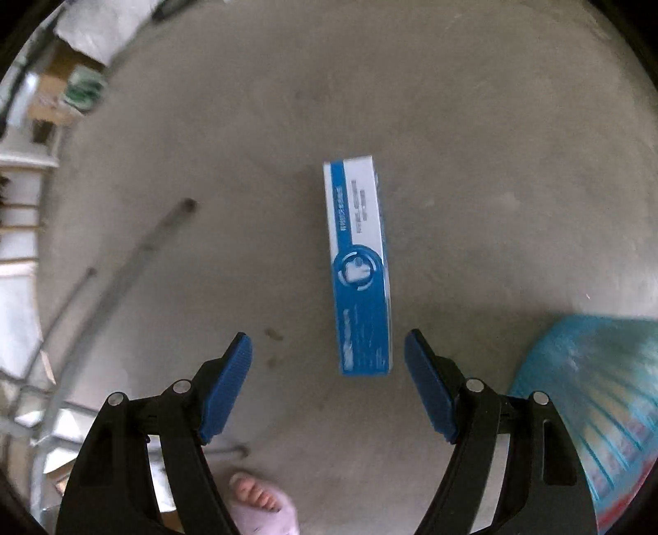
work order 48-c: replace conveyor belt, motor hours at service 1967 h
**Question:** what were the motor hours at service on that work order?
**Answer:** 1967 h

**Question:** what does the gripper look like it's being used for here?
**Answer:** reaching to pick up a small box

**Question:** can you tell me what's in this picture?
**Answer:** a blue and white box lies on a grey floor between two blue-tipped gripper jaws, with a foot in a pink slipper at the bottom, a blue plastic item on the right and some clutter on the left.

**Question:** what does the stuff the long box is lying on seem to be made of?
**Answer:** smooth grey concrete

**Question:** Given the bare concrete floor located at (206, 165) and the surface at (485, 142), return the one farther from the camera.
**Answer:** the bare concrete floor located at (206, 165)

